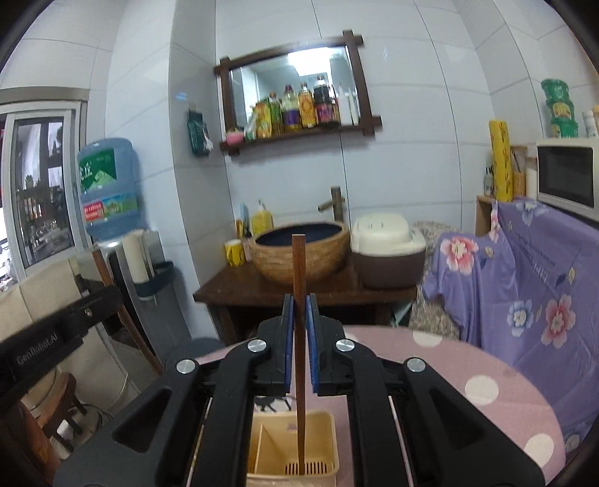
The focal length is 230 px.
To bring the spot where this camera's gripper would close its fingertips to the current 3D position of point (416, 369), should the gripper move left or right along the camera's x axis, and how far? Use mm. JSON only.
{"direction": "right", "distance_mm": 37}

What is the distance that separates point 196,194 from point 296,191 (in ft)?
1.537

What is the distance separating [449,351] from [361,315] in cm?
42.4

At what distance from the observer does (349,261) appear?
89.8cm

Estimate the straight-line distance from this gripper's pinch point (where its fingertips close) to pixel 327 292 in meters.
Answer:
0.589

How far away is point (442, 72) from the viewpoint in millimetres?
748

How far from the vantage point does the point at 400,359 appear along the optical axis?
0.379 meters

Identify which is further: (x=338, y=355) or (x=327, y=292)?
(x=327, y=292)

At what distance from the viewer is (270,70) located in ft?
3.024

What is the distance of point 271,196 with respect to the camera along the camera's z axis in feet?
3.664

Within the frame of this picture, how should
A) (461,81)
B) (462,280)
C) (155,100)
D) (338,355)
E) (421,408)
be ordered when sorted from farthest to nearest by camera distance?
1. (461,81)
2. (155,100)
3. (462,280)
4. (338,355)
5. (421,408)

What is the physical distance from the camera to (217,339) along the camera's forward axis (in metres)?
0.934

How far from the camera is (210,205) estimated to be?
3.218ft

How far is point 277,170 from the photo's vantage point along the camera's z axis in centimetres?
107.4

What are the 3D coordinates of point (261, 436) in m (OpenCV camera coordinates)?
(-0.038, 0.197, 0.169)

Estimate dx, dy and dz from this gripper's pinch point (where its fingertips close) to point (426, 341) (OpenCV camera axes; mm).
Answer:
(273, 176, 278)

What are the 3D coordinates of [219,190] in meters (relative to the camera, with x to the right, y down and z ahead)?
(-0.386, -0.251, 1.051)

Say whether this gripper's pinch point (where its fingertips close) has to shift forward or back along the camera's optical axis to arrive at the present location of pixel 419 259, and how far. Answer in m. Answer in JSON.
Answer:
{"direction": "forward", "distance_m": 0.466}

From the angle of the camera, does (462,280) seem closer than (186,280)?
Yes

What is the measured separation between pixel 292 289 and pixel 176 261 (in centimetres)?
50.3

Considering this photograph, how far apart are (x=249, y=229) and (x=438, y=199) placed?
94.8 cm

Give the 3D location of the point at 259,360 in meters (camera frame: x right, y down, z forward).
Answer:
(-0.013, 0.040, 0.071)

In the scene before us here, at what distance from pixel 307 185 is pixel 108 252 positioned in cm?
89.6

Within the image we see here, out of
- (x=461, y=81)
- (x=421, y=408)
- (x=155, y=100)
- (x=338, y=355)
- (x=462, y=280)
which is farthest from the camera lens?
(x=461, y=81)

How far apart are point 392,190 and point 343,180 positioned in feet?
0.781

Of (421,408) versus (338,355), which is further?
(338,355)

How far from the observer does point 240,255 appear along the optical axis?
1.059m
